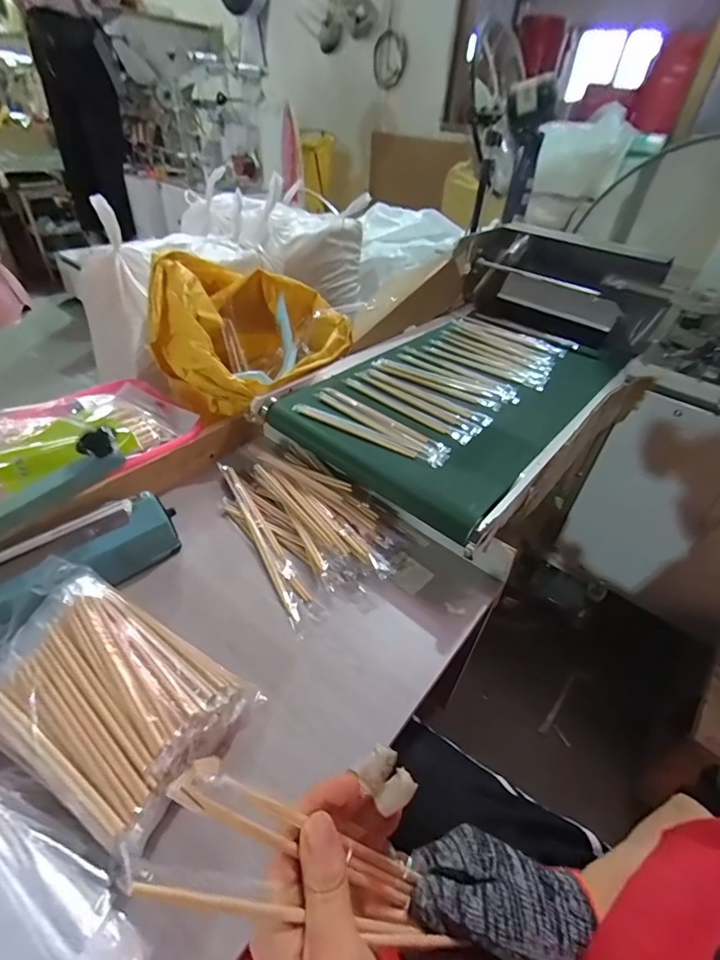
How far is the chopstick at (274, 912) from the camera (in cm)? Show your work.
Edge pixels: (128, 893), (454, 947)
Real size: about 15.5 cm
Size in the image = sqrt((454 - 128)^2 + (947 - 893)^2) = 330 px
Focal length: about 440 px
Depth = focal length * real size / size in the image = 440 * 15.5 / 330 = 20.7 cm
